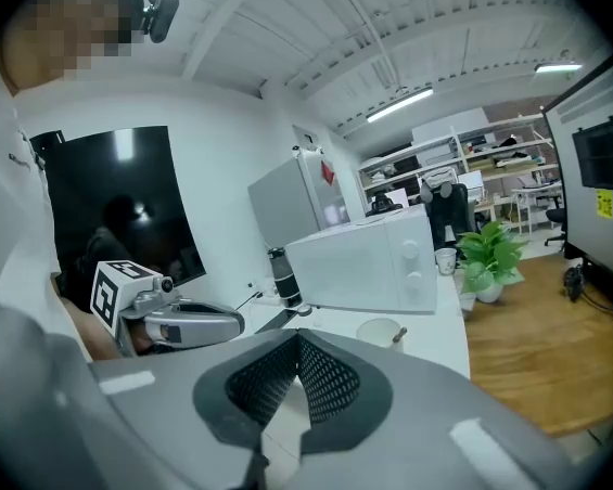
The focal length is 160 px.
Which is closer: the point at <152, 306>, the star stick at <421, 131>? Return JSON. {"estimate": null}
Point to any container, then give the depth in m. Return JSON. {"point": [377, 332], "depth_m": 0.266}
